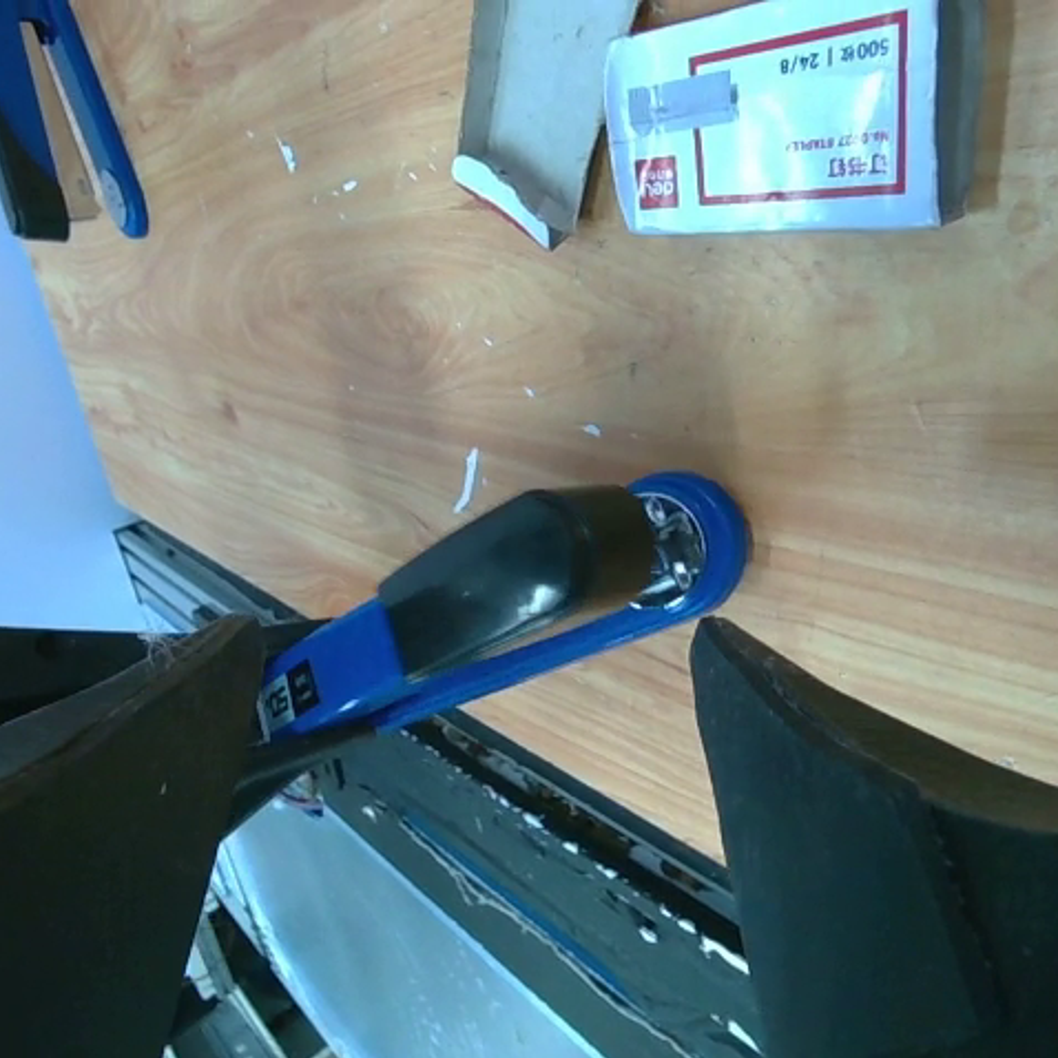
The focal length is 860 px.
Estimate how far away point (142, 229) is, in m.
0.448
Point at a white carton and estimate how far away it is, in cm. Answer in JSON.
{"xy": [766, 116], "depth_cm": 15.3}
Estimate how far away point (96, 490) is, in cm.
77.3
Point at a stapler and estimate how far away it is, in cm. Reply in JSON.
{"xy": [43, 178], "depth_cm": 41.4}
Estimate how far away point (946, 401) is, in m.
0.160
